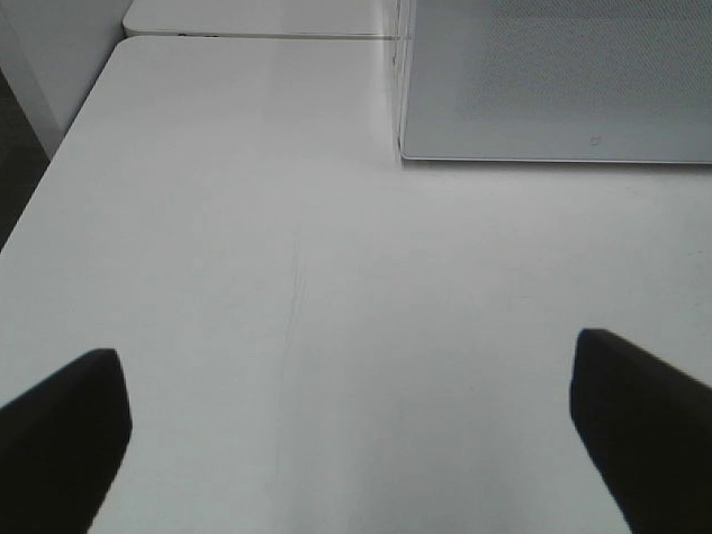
the spot at [225, 325] z-depth (m) = 0.431
3D distance between the spot at [269, 277] and the spot at [160, 45] (m) = 0.395
spatial distance the spot at [702, 191] to the spot at [204, 106] (m) = 0.508
depth to the spot at [522, 244] (m) = 0.483
camera-to-spot at [609, 519] distance (m) = 0.349
the spot at [160, 45] camera range (m) = 0.679
true distance the spot at [225, 325] to the spot at [522, 244] (m) = 0.259
